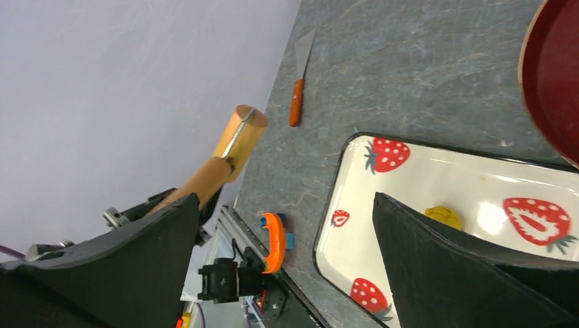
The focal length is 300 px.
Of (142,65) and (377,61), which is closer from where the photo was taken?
(377,61)

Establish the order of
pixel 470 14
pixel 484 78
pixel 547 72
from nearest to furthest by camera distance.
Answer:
pixel 547 72, pixel 484 78, pixel 470 14

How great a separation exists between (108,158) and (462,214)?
0.749 meters

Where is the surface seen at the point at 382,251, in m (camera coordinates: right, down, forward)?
(0.043, 0.039, 0.134)

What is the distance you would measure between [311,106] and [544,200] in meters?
0.448

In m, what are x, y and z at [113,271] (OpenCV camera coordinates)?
(-0.046, 0.028, 0.076)

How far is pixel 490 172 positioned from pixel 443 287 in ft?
1.102

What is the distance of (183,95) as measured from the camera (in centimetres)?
76.0

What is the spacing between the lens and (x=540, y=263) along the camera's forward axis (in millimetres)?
62

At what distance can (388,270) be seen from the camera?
0.414 feet

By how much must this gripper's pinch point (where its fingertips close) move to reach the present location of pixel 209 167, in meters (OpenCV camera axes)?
(-0.078, -0.015, 0.148)

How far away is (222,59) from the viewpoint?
783 millimetres

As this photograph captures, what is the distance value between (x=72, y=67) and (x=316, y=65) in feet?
1.737

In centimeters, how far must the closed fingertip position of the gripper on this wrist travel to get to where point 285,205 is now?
52.7

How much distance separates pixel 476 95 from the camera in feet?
1.256

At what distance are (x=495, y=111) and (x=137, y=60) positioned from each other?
71.1 cm

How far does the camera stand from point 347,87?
1.891ft

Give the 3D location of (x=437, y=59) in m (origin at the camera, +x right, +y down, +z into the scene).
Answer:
(0.222, -0.158, 0.436)

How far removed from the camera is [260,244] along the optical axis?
0.746 metres

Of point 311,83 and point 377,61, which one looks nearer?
point 377,61

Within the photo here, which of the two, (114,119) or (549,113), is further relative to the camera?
(114,119)

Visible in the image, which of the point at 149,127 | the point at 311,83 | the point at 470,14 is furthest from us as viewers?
the point at 149,127

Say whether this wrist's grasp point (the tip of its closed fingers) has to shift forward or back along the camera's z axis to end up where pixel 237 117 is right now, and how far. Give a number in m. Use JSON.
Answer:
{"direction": "forward", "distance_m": 0.169}

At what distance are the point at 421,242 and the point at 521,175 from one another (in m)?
0.318

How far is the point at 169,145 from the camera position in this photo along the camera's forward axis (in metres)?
0.781

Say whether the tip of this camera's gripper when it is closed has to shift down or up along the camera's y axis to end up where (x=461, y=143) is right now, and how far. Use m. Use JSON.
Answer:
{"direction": "up", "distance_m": 0.045}

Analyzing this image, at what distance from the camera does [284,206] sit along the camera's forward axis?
67.5 centimetres
